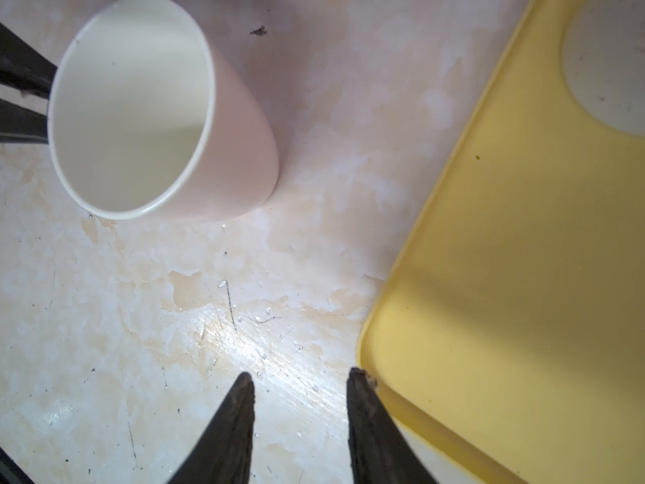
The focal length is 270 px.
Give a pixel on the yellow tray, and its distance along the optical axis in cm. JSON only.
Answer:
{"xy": [550, 272], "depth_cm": 15.9}

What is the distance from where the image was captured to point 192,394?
0.662 feet

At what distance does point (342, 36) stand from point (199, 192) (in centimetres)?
15.3

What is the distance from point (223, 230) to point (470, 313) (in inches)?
6.63

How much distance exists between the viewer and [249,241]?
7.65 inches

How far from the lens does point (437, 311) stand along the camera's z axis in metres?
0.169

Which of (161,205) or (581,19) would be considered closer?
(161,205)

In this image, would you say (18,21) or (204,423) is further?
(18,21)

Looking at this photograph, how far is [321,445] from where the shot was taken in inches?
7.21

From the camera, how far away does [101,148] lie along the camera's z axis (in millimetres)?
118

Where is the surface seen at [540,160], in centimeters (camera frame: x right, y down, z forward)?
(12.0, -4.3, 16.0)

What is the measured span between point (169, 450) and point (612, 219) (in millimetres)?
316

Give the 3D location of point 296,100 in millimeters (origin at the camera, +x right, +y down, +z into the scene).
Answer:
(-19, -95, 189)

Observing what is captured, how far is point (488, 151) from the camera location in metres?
0.164

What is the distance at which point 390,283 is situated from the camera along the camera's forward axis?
16.9cm

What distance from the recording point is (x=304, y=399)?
7.31 inches

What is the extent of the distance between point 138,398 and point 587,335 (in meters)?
0.299

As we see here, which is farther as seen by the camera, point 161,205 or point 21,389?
point 21,389
